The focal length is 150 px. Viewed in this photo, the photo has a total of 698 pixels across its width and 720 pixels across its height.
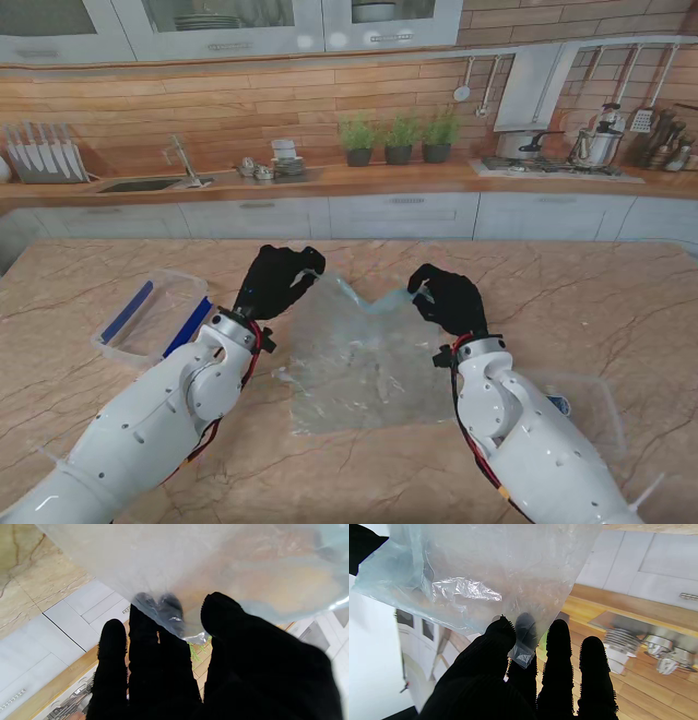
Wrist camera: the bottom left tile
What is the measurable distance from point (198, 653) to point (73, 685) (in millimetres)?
329

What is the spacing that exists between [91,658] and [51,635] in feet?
0.335

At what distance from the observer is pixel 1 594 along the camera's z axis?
0.173 meters

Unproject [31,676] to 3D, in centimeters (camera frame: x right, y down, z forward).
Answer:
(-32.5, 12.5, 33.2)

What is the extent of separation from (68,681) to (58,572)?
277 mm

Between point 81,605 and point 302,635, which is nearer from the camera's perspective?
point 81,605

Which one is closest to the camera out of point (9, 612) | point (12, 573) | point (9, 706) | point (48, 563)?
point (12, 573)

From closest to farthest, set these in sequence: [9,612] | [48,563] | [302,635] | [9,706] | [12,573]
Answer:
[12,573] → [48,563] → [9,612] → [9,706] → [302,635]

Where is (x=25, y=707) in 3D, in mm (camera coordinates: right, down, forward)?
(-338, 197, 331)

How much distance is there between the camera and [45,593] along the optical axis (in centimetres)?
25.2

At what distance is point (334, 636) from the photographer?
54.0cm

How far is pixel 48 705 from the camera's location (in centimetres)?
34.6

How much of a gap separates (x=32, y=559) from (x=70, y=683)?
31.6cm

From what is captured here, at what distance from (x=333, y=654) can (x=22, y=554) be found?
2.792 ft

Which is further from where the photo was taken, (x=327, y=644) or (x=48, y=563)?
(x=327, y=644)

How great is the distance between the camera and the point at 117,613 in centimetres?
38.5

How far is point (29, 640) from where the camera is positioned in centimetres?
32.2

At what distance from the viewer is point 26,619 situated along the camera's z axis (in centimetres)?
29.0

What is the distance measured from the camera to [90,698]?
0.379 meters

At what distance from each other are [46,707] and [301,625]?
2.538 ft

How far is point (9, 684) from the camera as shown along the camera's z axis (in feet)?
1.038

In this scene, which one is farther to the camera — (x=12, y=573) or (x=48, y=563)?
(x=48, y=563)

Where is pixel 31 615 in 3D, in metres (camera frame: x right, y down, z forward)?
(-0.282, -0.012, 0.289)
